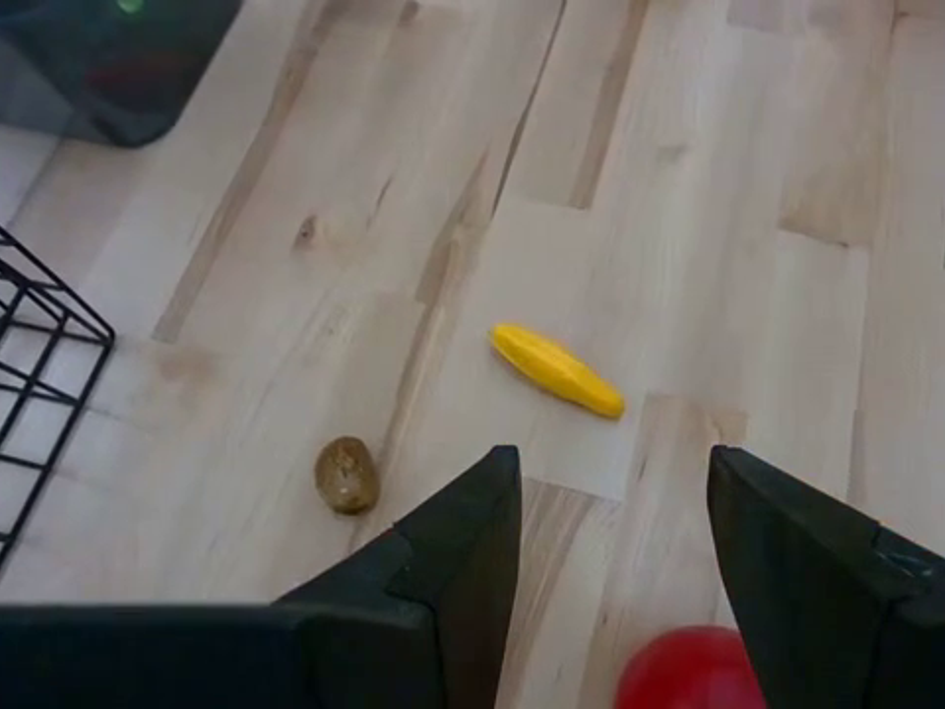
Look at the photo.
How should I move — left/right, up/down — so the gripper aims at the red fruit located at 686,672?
Right by 1.1 inches and down by 4.0 inches
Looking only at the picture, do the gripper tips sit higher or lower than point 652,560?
Higher
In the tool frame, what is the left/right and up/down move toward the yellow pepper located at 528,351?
Left by 0.9 inches and down by 1.2 inches
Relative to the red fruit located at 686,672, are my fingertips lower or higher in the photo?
Higher
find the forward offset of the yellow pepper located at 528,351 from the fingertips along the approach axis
5.9 inches
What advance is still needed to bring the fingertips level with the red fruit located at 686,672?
2.1 inches
